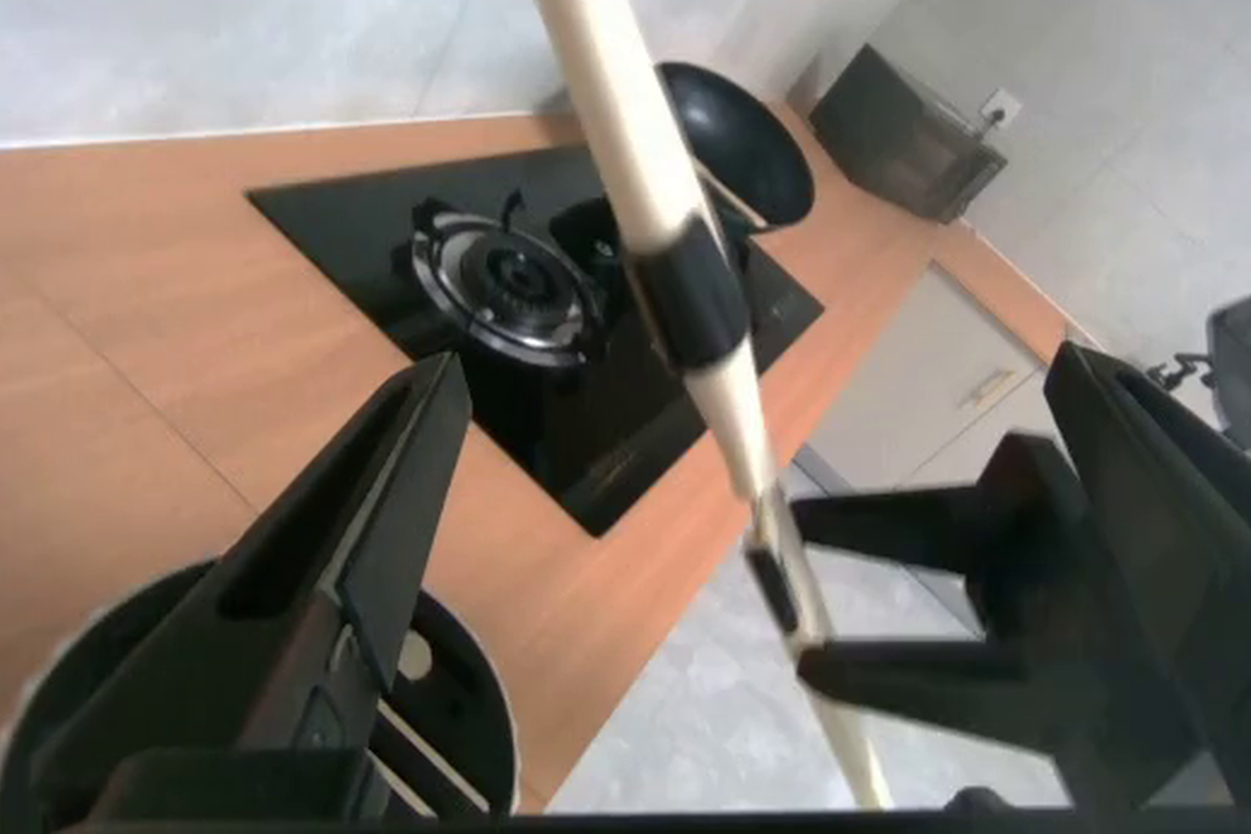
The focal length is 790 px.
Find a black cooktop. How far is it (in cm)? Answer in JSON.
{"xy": [591, 420], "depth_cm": 70.4}
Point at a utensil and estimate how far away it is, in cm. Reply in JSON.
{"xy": [676, 263], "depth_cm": 13.9}
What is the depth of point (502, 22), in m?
0.874
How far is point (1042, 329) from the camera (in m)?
1.918
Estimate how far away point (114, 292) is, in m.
0.501
